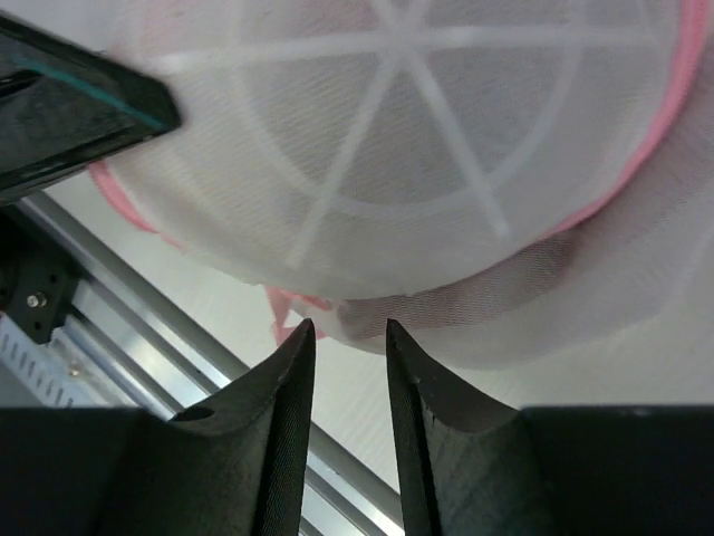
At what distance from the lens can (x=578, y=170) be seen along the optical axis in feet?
0.440

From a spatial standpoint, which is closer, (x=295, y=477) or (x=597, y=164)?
(x=295, y=477)

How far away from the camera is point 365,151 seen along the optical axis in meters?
0.116

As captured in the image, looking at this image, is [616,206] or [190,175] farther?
[616,206]

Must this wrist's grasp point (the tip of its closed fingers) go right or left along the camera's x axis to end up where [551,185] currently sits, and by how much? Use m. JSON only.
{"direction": "right", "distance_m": 0.062}

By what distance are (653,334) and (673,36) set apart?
105 mm

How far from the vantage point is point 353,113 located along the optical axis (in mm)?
112

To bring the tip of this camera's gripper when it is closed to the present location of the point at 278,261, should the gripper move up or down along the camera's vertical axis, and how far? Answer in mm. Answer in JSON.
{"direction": "up", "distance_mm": 23}

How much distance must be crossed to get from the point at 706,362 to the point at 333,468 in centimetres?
17.7

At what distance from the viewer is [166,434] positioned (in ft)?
0.134

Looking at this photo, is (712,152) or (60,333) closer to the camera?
(712,152)

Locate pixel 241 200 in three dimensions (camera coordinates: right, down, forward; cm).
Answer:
(-3.2, -1.9, 12.3)

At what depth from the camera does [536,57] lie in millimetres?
118

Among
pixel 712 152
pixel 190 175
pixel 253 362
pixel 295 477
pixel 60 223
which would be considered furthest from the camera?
pixel 60 223

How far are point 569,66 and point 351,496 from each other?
0.219 meters

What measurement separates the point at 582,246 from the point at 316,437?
0.163 m

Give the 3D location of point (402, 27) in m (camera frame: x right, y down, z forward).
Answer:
(0.012, -0.059, 0.106)

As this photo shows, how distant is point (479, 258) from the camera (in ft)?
0.465

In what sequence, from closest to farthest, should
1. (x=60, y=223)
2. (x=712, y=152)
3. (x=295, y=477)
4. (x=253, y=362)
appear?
(x=295, y=477) < (x=712, y=152) < (x=253, y=362) < (x=60, y=223)

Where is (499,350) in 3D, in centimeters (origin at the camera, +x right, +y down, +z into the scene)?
(6.4, 3.6, 19.2)

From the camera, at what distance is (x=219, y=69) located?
0.368 ft

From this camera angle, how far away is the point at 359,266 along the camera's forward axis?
0.134 metres

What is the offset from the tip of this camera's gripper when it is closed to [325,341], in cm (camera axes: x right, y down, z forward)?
(-1.3, 1.6, 7.7)

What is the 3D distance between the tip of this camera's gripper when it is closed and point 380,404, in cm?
8.5

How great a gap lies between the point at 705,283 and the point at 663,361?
3.3 cm

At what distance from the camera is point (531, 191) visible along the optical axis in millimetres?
132

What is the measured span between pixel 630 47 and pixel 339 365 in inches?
6.87
